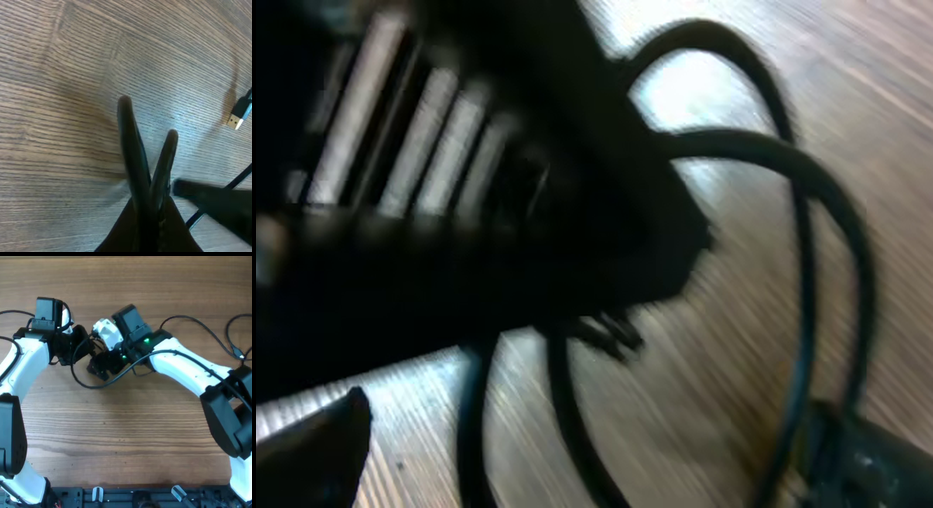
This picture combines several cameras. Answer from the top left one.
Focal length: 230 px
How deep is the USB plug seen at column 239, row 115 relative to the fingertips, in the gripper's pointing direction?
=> approx. 0.139 meters
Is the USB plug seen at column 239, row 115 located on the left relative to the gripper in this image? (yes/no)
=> no
